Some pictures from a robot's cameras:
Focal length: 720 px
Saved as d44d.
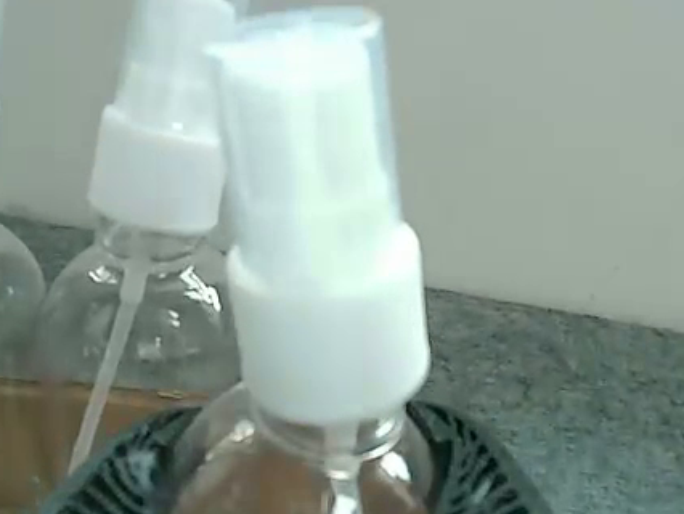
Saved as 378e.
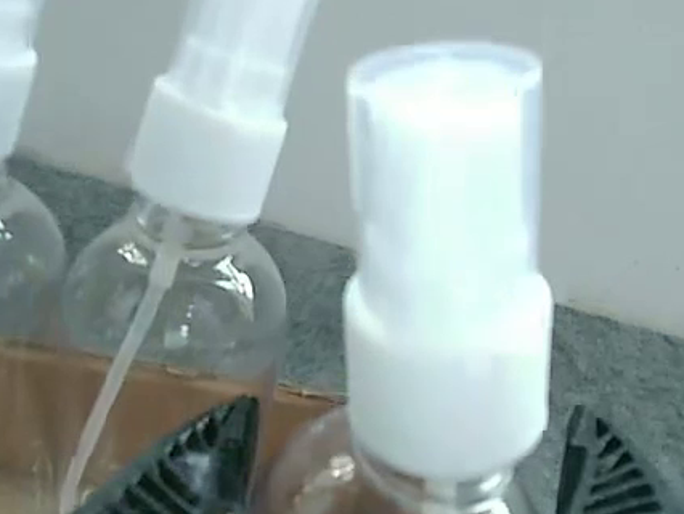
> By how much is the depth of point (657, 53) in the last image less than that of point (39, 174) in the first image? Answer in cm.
6.1 centimeters
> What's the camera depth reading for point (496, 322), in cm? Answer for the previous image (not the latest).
33.5 centimeters
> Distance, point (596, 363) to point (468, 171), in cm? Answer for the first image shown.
10.3 centimeters
